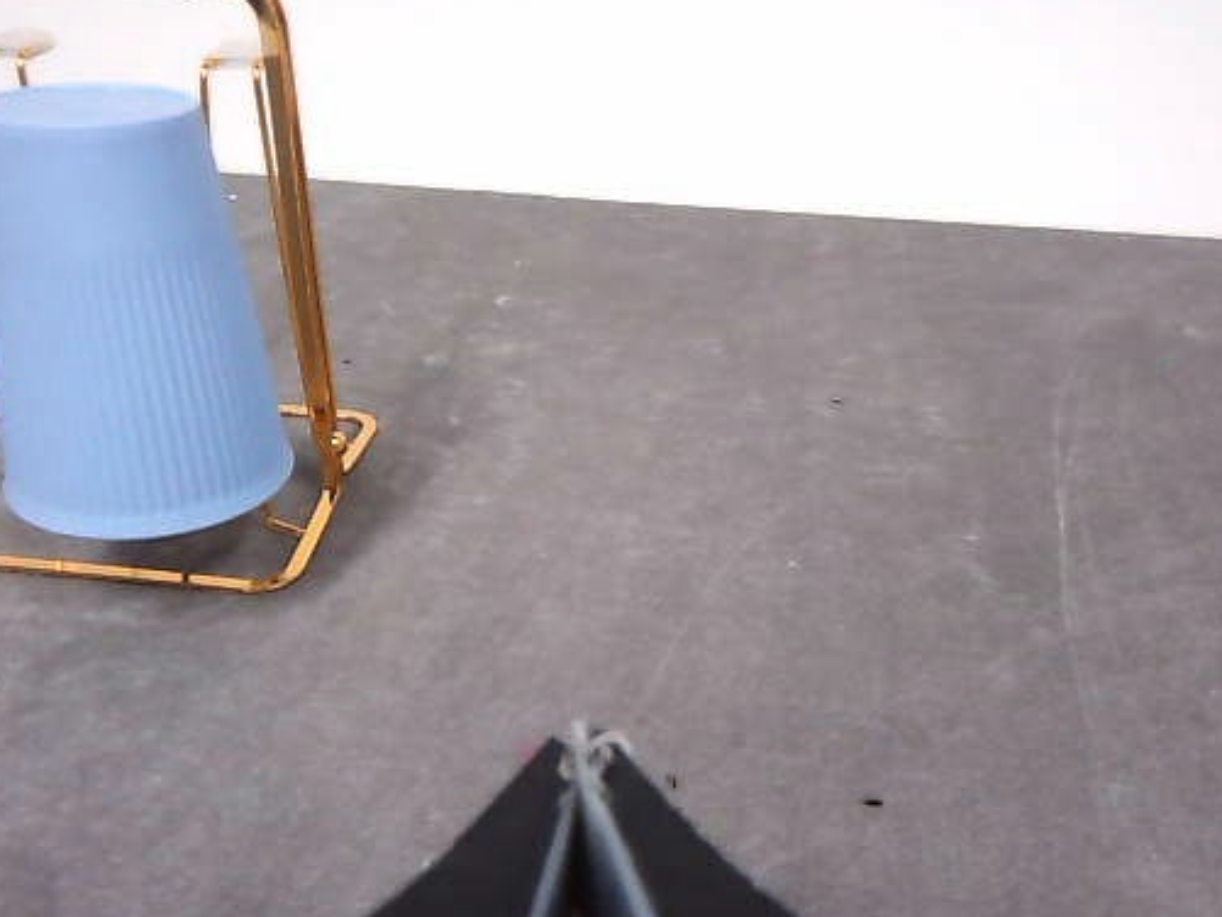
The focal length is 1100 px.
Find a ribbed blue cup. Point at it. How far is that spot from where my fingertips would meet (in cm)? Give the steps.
Where the fingertips would meet: at (599, 813), depth ≈ 12.3 cm
Ribbed blue cup: at (140, 425), depth ≈ 29.5 cm
Forward = object depth - fingertip depth = 29.5 - 12.3 = 17.2 cm
Right of the fingertips ≈ -12.2 cm
Down from the fingertips ≈ -6.3 cm
Distance = √(forward² + right² + down²) = √(17.2² + (-12.2)² + (-6.3)²) = 22.0 cm
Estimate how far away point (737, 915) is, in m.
0.088
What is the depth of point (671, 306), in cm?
57.9
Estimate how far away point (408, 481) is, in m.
0.421
